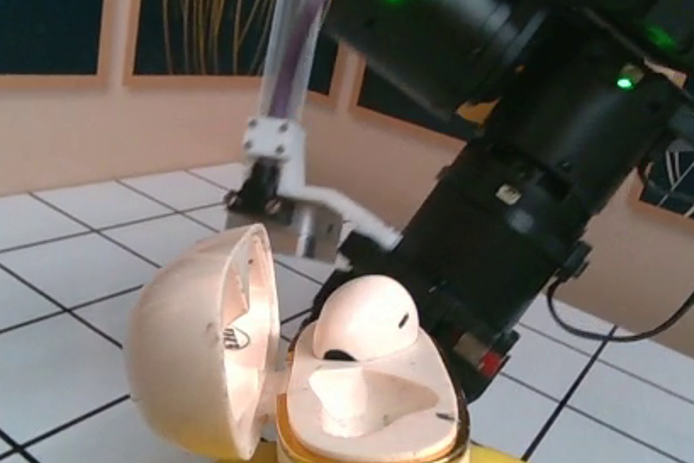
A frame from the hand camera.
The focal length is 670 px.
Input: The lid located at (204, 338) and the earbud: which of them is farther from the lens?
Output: the earbud
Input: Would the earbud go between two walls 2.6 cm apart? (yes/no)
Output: yes
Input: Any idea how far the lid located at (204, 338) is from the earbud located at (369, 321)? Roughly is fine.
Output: about 3 cm
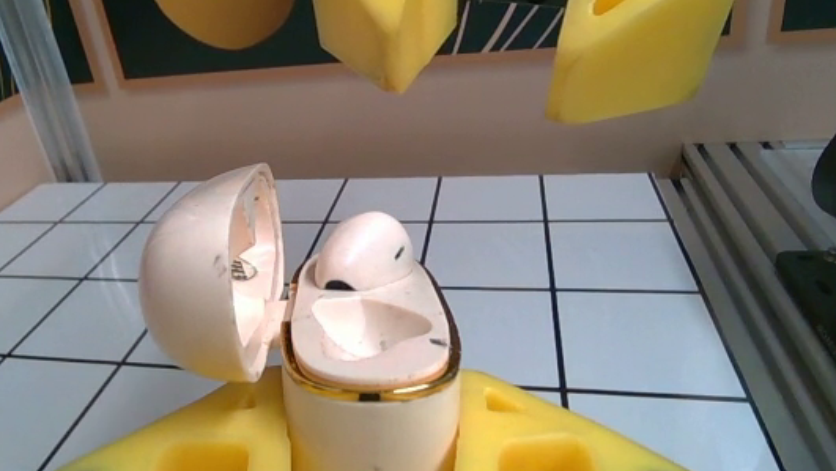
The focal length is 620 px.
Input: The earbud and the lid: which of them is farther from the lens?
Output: the earbud
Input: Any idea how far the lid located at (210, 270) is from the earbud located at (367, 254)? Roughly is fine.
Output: about 3 cm
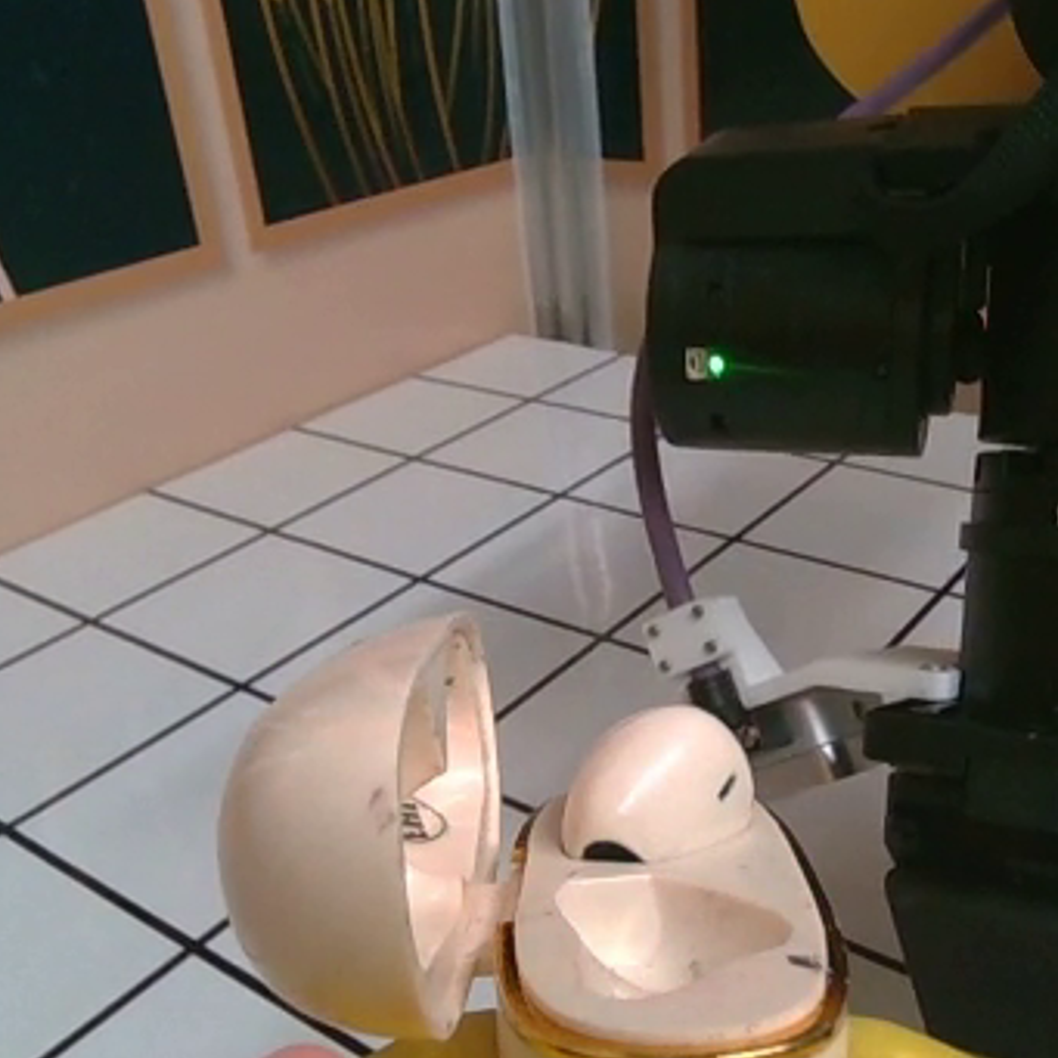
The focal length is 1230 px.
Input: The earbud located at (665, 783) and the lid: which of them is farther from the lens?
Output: the earbud
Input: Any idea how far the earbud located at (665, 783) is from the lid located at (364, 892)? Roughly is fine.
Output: about 3 cm
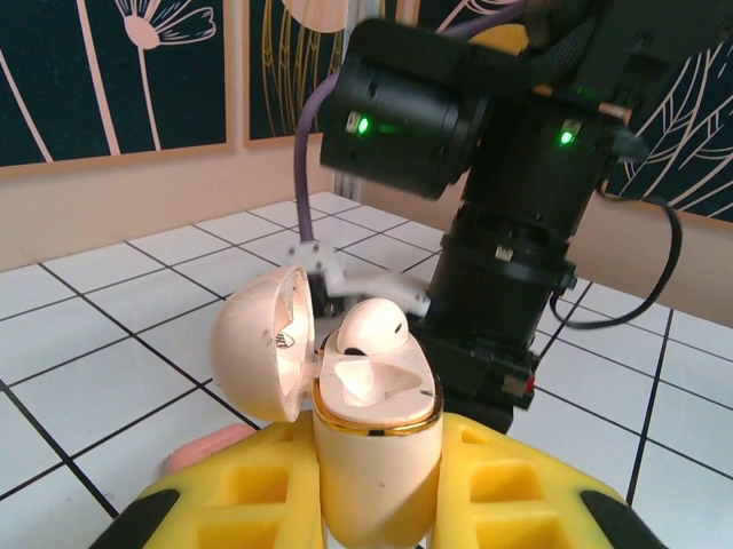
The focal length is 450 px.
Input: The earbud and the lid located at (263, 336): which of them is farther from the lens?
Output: the earbud
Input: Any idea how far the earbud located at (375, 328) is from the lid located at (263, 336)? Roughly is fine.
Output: about 3 cm
